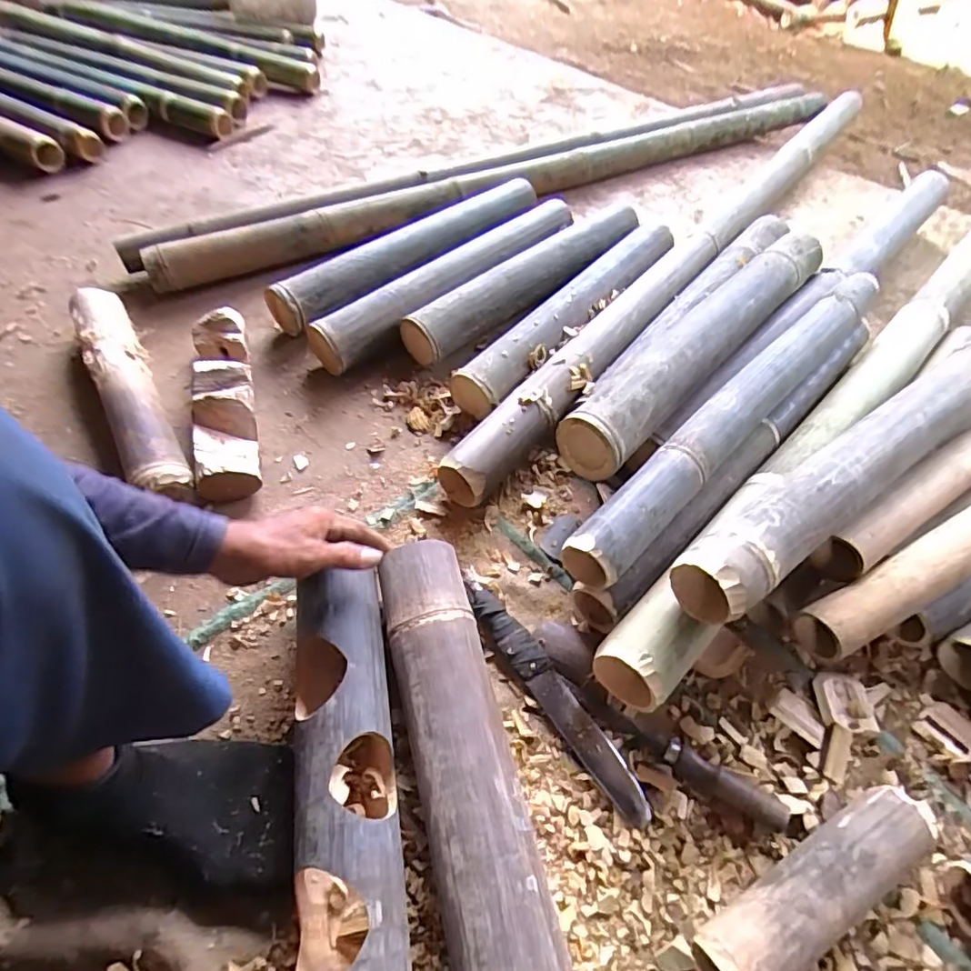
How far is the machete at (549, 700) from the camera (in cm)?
54.6
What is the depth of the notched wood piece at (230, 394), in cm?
72.3
